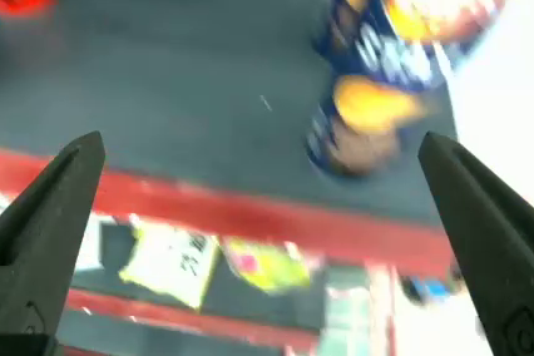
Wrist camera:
[INFO] the yellow lid seen at (375, 108) breadth: 4.2 cm.
